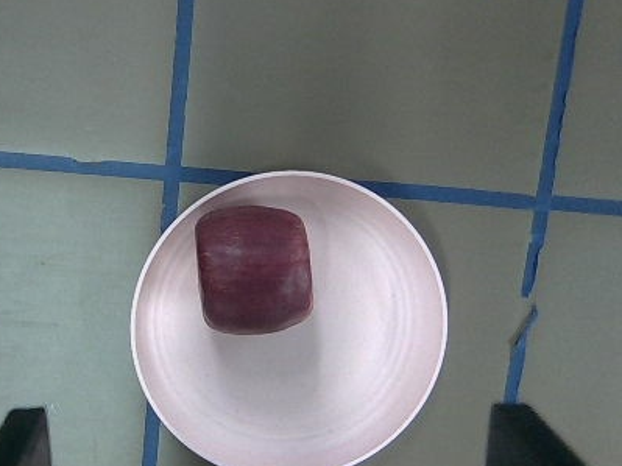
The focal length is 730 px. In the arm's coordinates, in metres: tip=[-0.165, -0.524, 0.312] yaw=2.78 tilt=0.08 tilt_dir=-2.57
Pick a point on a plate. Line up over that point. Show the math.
Plate: at (303, 401)
Where the gripper would land: (224, 263)
Gap right in the picture ≈ 0.053 m
Gap up in the picture ≈ -0.104 m
Picture right, in the arm's axes = (cos(yaw), sin(yaw)) = (cos(2.78), sin(2.78)) = (-0.935, 0.354)
Picture up, in the arm's axes = (-sin(yaw), cos(yaw)) = (-0.354, -0.935)
Move = gap right · picture right + gap up · picture up = 0.053 · (-0.935, 0.354) + (-0.104) · (-0.354, -0.935) = (-0.013, 0.116) m
New position = tip + move = (-0.165, -0.524) + (-0.013, 0.116) = (-0.178, -0.408) m
Distance to move = √((-0.013)² + 0.116²) = 0.117 m
Lined up already (within 0.02 m)? 0.117 ≥ 0.02, so no
